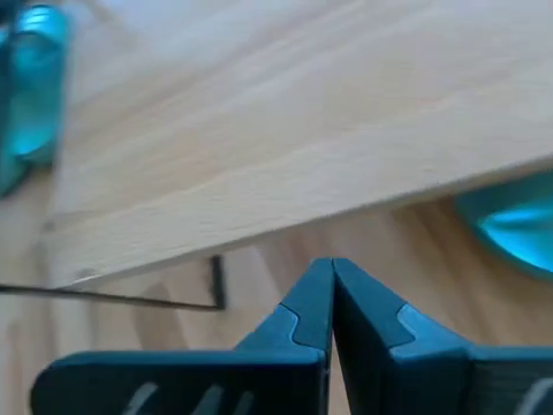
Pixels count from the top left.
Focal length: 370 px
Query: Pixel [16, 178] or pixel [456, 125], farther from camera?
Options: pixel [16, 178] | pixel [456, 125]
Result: pixel [16, 178]
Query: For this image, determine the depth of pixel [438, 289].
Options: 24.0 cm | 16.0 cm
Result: 24.0 cm
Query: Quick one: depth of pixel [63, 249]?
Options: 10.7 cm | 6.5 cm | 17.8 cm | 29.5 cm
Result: 17.8 cm
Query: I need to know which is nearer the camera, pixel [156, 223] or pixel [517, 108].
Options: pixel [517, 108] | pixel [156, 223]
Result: pixel [517, 108]
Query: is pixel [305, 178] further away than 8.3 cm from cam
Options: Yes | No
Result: Yes
